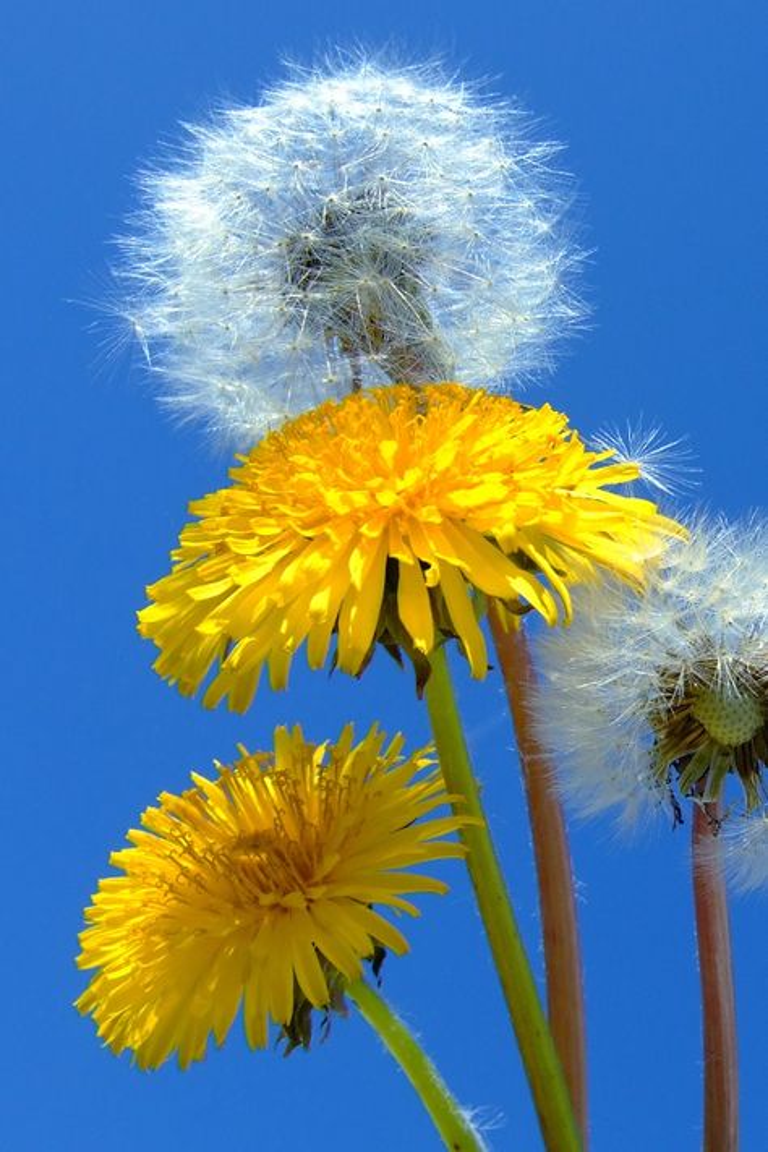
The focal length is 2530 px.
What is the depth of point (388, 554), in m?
0.204
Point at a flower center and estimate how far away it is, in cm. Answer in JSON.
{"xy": [728, 716], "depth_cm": 22.9}
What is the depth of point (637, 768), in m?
0.239
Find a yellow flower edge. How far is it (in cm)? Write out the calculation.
Location: (392, 535)
Opposite edges: (140, 613), (635, 467)
Size in pixels = √((635 - 140)² + (613 - 467)²) = 516 px
Real size ≈ 4.3 cm
Distance from the camera = focal length · real size / size in pixels = 2530 · 4.3 / 516 = 21.1 cm
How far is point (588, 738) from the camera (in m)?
0.237
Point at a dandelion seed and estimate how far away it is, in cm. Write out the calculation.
Location: (347, 248)
Opposite edges: (127, 303), (564, 196)
Size in pixels = √((564 - 127)² + (303 - 196)²) = 450 px
Real size ≈ 4.7 cm
Distance from the camera = focal length · real size / size in pixels = 2530 · 4.7 / 450 = 26.4 cm
